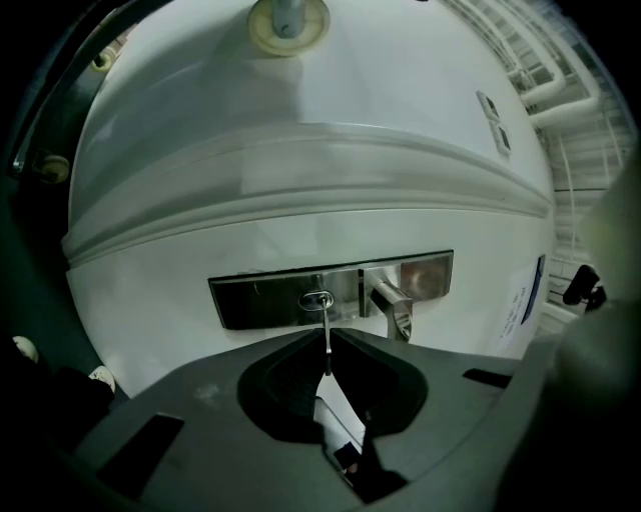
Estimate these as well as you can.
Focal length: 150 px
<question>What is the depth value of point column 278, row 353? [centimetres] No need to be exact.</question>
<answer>6 centimetres</answer>
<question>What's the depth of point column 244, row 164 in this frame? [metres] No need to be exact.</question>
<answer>0.14 metres</answer>
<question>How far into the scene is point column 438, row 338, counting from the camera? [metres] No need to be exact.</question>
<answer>0.21 metres</answer>
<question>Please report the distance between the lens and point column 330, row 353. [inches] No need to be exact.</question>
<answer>4 inches</answer>
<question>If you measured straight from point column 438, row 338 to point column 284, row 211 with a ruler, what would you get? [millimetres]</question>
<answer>317 millimetres</answer>
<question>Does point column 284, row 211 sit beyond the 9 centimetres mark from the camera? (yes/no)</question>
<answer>Yes</answer>
